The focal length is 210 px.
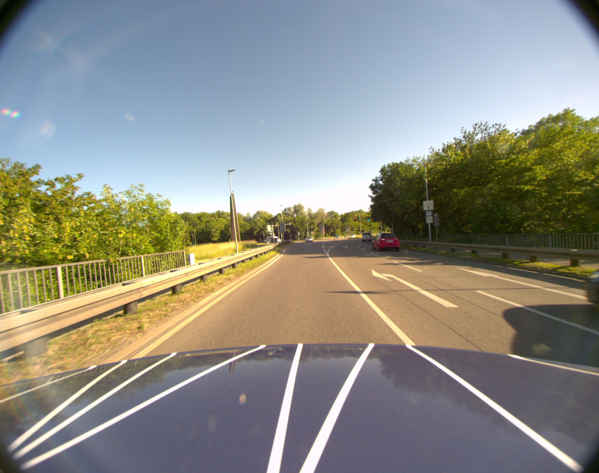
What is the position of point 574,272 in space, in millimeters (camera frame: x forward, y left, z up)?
(6949, -9033, -1111)

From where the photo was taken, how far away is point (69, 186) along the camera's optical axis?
10.2 metres

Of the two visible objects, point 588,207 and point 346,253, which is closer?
point 588,207

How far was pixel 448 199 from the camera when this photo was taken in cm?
2054

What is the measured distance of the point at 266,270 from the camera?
1043 cm

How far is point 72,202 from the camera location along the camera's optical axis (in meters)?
9.29

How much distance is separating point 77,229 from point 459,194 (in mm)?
22547

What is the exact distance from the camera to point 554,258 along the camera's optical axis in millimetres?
7452

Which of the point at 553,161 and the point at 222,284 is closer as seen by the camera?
the point at 222,284

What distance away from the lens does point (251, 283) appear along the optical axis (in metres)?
7.49

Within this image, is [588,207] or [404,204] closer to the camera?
[588,207]

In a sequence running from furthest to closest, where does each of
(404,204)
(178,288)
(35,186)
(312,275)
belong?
(404,204)
(35,186)
(312,275)
(178,288)

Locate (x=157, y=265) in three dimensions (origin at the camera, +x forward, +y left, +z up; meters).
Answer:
(9.68, 6.60, -1.21)

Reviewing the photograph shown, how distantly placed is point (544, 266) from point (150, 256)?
1601cm

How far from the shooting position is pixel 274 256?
51.0 ft

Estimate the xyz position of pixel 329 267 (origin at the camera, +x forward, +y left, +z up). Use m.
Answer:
(11.17, -1.53, -1.51)

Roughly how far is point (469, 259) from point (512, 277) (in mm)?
4250

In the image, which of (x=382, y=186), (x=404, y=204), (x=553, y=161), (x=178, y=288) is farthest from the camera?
(x=382, y=186)

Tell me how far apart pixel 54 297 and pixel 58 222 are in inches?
189

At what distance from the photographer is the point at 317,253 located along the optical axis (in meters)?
19.7

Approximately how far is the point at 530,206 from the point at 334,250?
15.6 m

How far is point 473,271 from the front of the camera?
8.70 m

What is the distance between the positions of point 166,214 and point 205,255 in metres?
20.4
